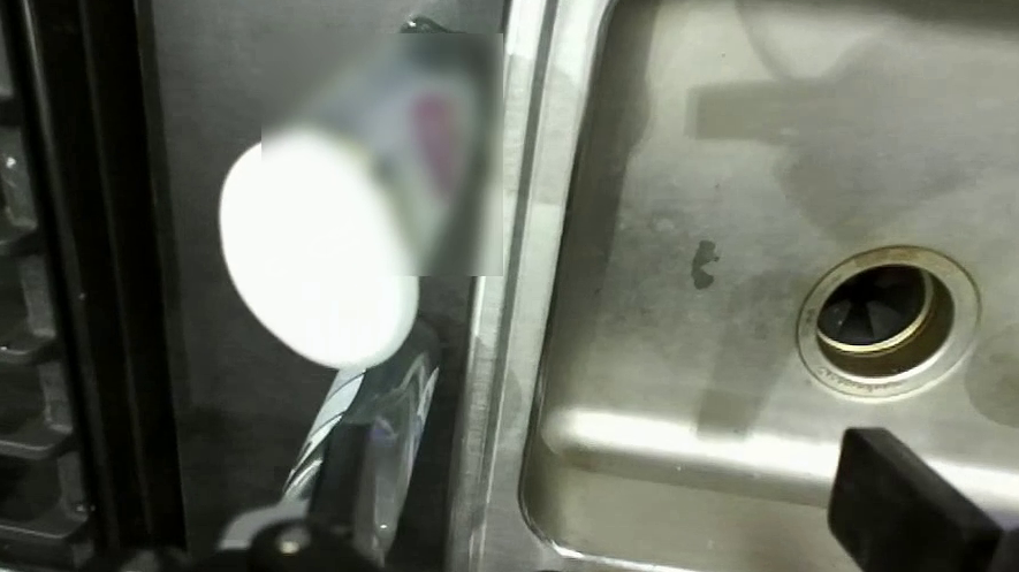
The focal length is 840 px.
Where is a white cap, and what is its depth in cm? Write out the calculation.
Pixel: (318, 265)
Endpoints: (262, 143), (372, 364)
Size in pixels = sqrt((372 - 262)**2 + (364 - 143)**2) = 247 px
Physical size ~ 6.8 cm
Distance = focal length * physical size / size in pixels = 840 * 6.8 / 247 = 23.1 cm
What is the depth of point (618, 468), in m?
0.63
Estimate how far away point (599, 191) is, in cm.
55.6
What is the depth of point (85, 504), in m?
0.47
